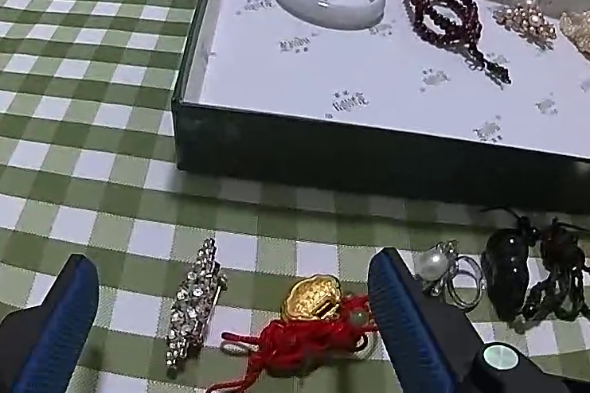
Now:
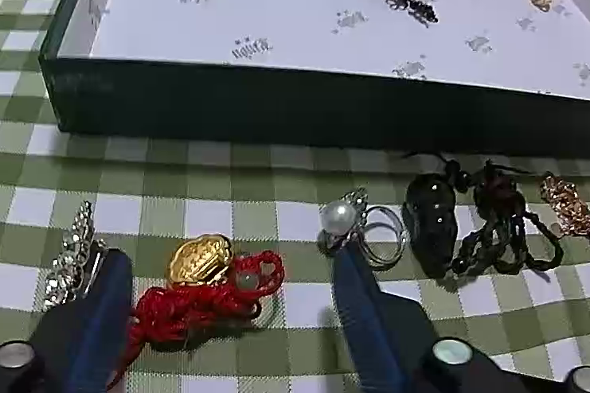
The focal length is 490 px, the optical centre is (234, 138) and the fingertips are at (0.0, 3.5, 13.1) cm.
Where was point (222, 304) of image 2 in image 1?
[336, 337]
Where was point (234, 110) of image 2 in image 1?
[338, 162]
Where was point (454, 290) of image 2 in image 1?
[522, 332]
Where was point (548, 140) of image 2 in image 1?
out of view
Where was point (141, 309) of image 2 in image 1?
[263, 339]
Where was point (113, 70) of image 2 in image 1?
[235, 119]
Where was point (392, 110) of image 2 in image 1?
[472, 169]
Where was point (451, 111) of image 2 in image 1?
[522, 172]
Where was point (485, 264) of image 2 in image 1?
[547, 311]
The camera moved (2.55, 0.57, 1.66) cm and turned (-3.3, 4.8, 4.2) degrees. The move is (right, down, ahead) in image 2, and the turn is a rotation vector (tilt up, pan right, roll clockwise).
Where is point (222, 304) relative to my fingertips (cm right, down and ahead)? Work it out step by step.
Match in image 1: (336, 337)
Lens distortion: too large to triangulate
Depth ≈ 12.2 cm
Right of the camera ≈ -0.3 cm
Down from the camera ≈ 4.3 cm
From the fingertips = (right, down, depth) - fingertips = (-0.3, 4.3, 12.2) - (0.0, 3.5, 13.1) = (-0.3, 0.8, -0.9) cm
Between the fingers? yes
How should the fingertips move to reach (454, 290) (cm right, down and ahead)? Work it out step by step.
Match in image 1: (522, 332)
Lens distortion: too large to triangulate
Depth ≈ 14.0 cm
Right of the camera ≈ 7.0 cm
Down from the camera ≈ 4.9 cm
From the fingertips = (right, down, depth) - fingertips = (7.0, 4.9, 14.0) - (0.0, 3.5, 13.1) = (7.0, 1.4, 0.9) cm
Between the fingers? no
